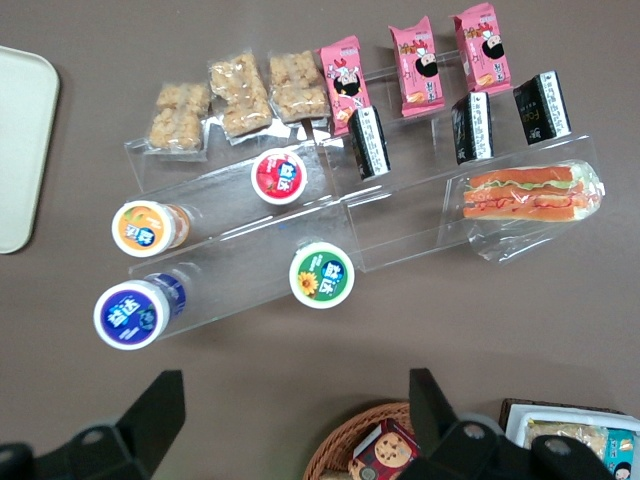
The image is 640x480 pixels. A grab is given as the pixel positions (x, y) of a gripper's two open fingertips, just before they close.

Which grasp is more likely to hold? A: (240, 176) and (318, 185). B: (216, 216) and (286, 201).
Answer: A

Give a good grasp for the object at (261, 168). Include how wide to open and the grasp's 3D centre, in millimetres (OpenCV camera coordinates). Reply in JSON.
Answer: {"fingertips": [[244, 185], [314, 174]], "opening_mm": 75, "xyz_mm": [-47, -64, 407]}

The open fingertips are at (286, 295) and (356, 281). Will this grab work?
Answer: Yes

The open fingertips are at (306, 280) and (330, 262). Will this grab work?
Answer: No

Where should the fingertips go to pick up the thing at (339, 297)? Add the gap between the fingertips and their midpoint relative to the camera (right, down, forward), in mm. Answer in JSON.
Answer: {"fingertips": [[283, 294], [353, 248]], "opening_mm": 76, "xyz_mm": [-5, 28, 351]}

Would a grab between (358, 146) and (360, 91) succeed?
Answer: No

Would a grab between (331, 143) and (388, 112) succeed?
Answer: Yes

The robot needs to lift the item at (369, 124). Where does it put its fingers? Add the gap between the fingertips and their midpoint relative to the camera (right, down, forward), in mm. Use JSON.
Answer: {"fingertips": [[344, 152], [387, 141]], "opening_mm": 51, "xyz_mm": [48, -106, 439]}

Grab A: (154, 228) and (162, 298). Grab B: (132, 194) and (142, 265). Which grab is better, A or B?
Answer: B

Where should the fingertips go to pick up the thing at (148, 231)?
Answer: [[150, 192], [153, 264]]

